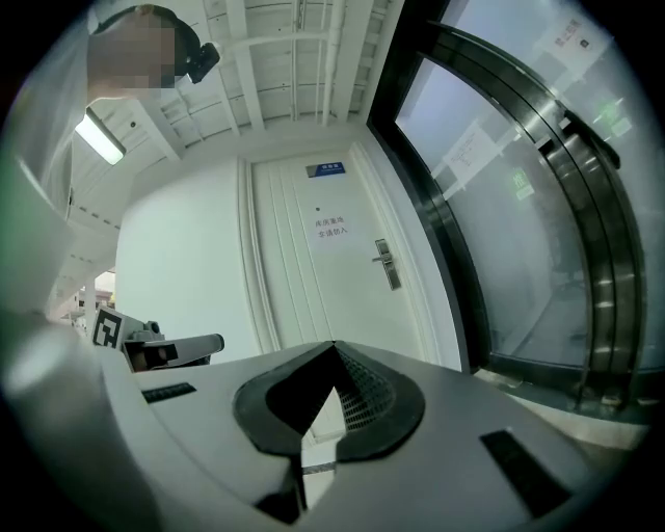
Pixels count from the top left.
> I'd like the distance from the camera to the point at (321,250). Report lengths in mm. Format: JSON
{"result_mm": 937}
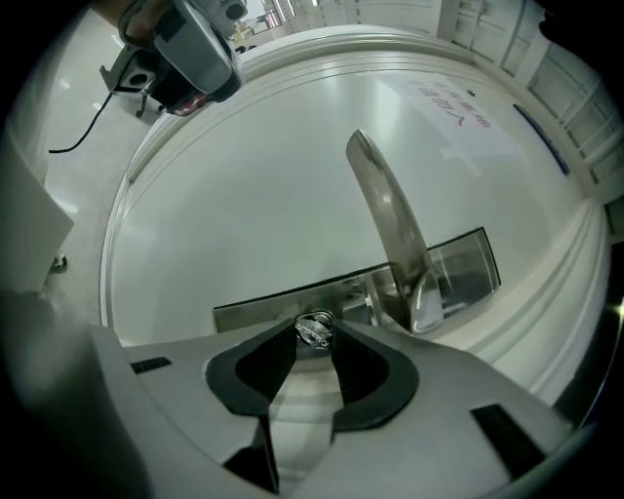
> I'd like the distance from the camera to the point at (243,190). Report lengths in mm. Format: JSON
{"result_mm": 191}
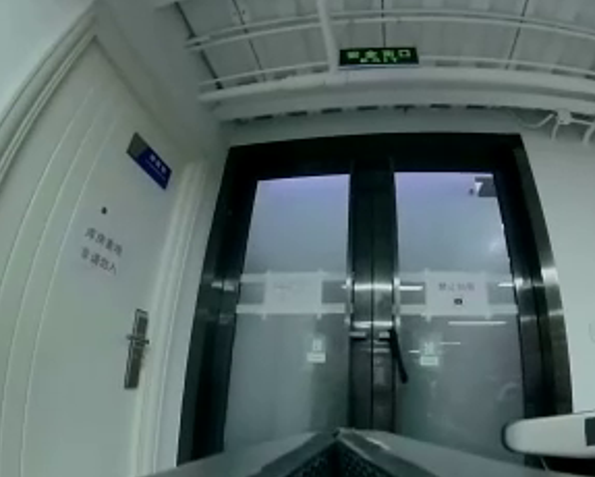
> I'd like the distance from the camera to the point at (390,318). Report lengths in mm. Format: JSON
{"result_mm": 1453}
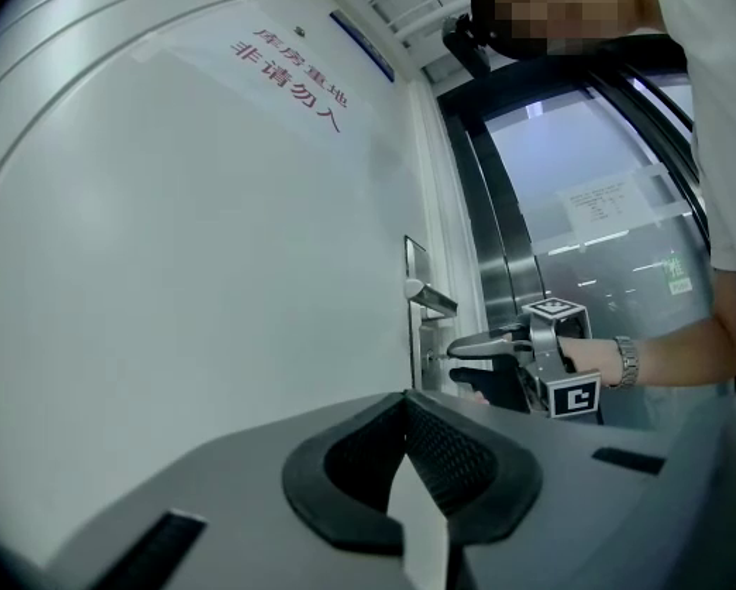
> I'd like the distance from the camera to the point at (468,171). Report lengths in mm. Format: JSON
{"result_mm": 793}
